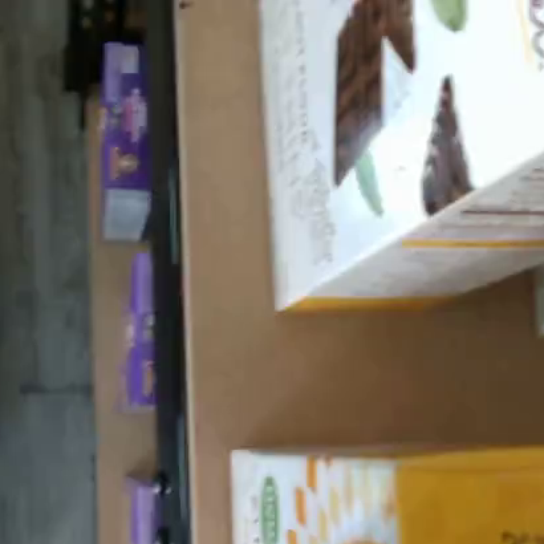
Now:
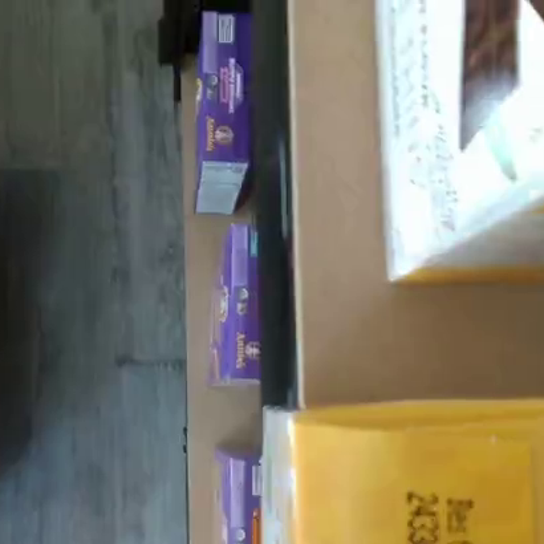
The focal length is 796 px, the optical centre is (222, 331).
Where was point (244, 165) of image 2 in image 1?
[148, 193]
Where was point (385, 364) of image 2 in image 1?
[275, 390]
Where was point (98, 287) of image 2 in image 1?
[2, 313]
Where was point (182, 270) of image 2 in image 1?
[89, 295]
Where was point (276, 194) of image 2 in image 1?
[169, 223]
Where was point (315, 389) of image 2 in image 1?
[207, 416]
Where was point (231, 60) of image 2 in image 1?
[135, 90]
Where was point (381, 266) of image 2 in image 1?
[270, 295]
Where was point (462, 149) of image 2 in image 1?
[336, 184]
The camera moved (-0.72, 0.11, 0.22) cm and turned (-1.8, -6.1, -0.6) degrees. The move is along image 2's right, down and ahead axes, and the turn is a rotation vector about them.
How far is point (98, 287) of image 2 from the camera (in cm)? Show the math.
Match in image 1: (2, 313)
Lens distortion: small
Corrected for the turn = (2, 313) rotated by (1.8, 6.1, 0.6) degrees = (91, 287)
Parallax in x = 91 - 98 = -7 px, too small to triangulate
Estimated depth ≈ 100.9 cm
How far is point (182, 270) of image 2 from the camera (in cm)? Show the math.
Match in image 1: (89, 295)
Lens distortion: small
Corrected for the turn = (89, 295) rotated by (1.8, 6.1, 0.6) degrees = (175, 270)
Parallax in x = 175 - 182 = -7 px, too small to triangulate
Estimated depth ≈ 102.3 cm
